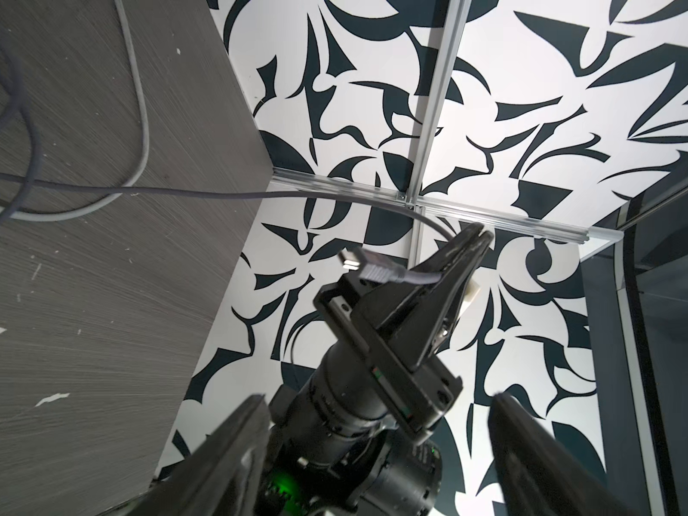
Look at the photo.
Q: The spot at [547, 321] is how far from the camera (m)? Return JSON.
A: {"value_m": 0.714}
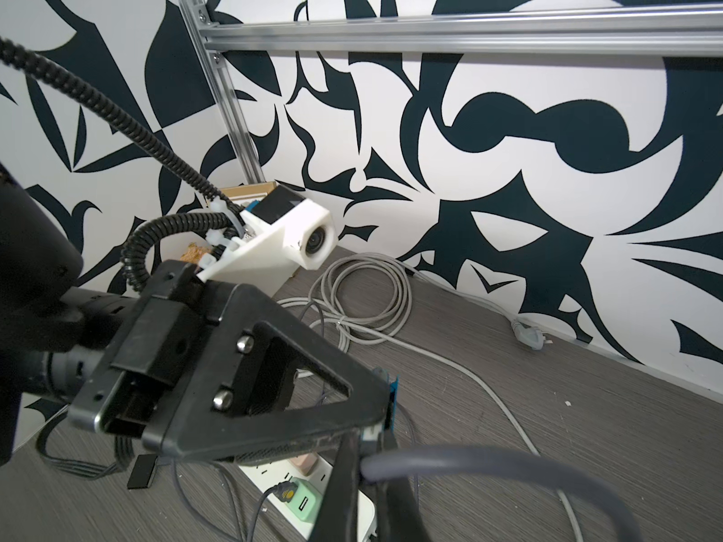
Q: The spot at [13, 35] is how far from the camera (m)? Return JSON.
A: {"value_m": 0.416}
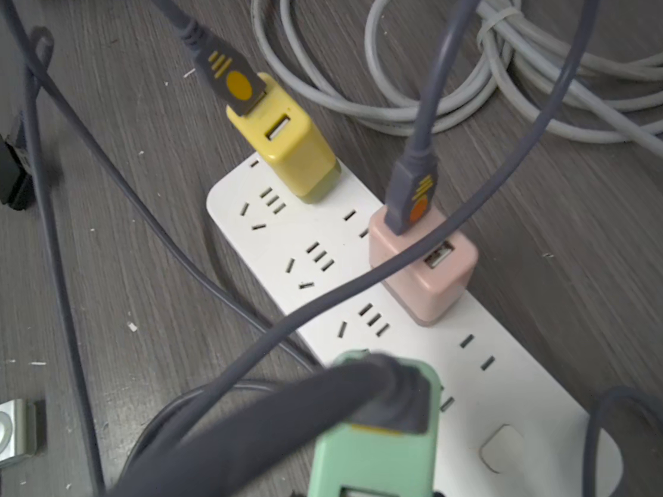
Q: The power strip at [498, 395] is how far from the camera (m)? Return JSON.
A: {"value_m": 0.161}
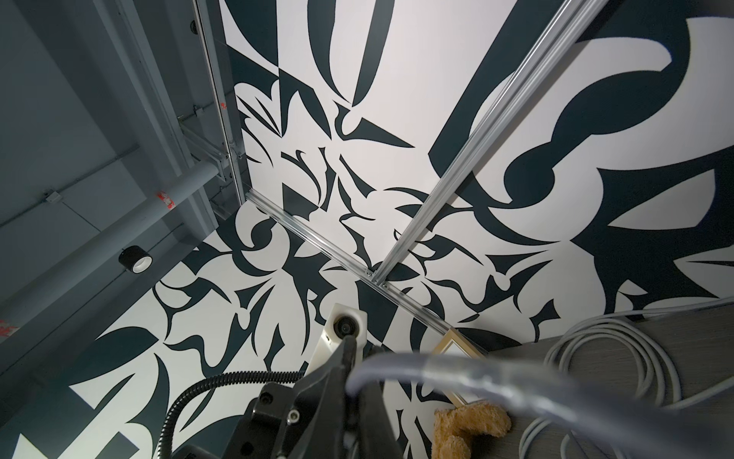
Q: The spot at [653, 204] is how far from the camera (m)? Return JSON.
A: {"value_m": 0.352}
